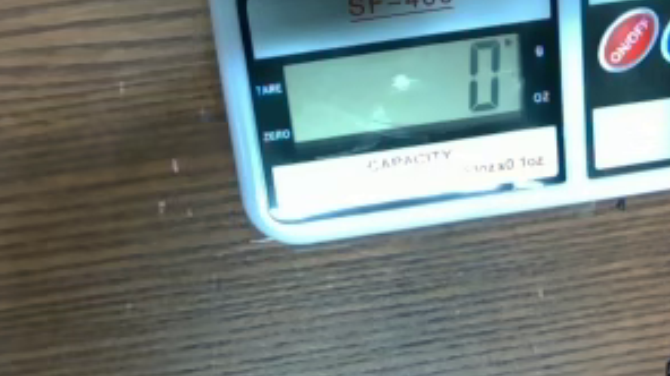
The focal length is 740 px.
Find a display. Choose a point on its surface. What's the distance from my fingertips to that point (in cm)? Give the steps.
Where the fingertips would meet: at (331, 358), depth: about 9.5 cm
Display: at (444, 82), depth: about 16.3 cm
Forward = object depth - fingertip depth = 16.3 - 9.5 = 6.8 cm
Right of the fingertips: about 2.4 cm
Down from the fingertips: about -3.7 cm
Distance = sqrt(forward^2 + right^2 + down^2) = sqrt(6.8^2 + 2.4^2 + (-3.7)^2) = 8.1 cm
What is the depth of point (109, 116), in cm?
17.6
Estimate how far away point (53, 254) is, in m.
0.18
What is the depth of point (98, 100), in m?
0.17
